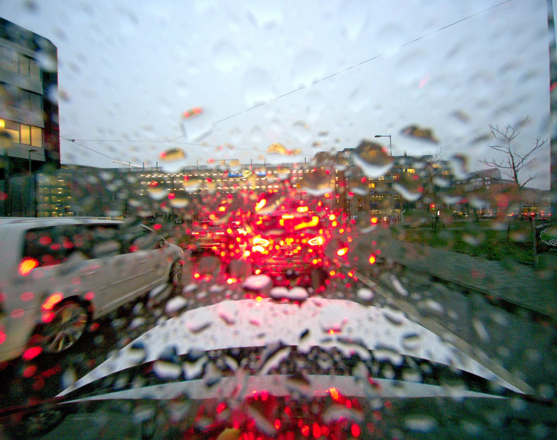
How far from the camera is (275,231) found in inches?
191

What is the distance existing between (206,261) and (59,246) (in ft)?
24.9

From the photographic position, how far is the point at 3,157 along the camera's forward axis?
69.7 feet

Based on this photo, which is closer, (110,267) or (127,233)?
(110,267)

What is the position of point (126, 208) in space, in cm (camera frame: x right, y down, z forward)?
(-2916, -191, 3892)

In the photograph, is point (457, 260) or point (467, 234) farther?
point (467, 234)

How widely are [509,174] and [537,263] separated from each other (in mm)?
4848

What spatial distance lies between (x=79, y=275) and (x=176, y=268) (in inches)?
99.4

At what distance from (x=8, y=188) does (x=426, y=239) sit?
33909 mm

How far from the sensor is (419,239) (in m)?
11.5

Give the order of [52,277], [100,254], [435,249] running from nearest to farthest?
1. [52,277]
2. [100,254]
3. [435,249]

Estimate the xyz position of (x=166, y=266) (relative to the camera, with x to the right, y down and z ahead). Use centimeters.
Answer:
(-256, 103, 460)

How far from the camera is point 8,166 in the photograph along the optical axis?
62.2 feet

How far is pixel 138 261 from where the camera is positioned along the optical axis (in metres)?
3.66

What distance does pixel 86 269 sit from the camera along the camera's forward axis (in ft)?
8.93

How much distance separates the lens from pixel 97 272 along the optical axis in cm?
287

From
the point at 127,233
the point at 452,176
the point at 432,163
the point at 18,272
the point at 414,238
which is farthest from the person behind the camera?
the point at 432,163

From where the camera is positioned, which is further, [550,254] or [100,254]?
[550,254]

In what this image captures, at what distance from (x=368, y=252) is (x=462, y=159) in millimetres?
10808

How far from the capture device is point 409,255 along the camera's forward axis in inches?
302

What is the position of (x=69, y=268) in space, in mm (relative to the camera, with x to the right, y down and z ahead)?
(-2586, 598, 2536)

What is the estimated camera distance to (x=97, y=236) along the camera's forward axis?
9.74 ft

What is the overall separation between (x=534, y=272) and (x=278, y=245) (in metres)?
6.05
